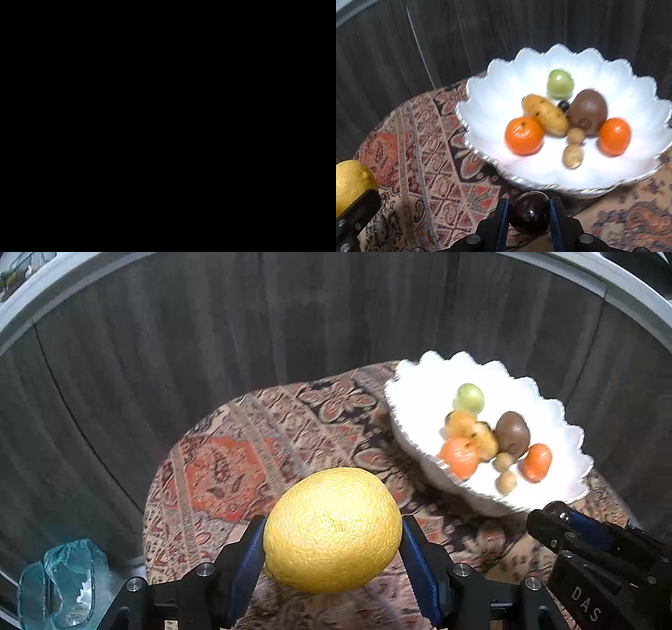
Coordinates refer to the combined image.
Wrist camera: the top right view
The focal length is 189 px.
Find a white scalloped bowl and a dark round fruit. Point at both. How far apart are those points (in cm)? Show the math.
White scalloped bowl: pixel (495, 95), depth ≈ 28.5 cm
Dark round fruit: pixel (530, 214), depth ≈ 11.0 cm
Gap across the image ≈ 13.8 cm
Depth gap = 28.5 − 11.0 = 17.5 cm
Distance = √(gap across the image² + depth gap²) = √(13.8² + 17.5²) = 22.3 cm
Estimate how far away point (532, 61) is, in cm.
31.1
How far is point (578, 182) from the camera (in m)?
0.206
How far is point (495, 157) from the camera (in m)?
0.198
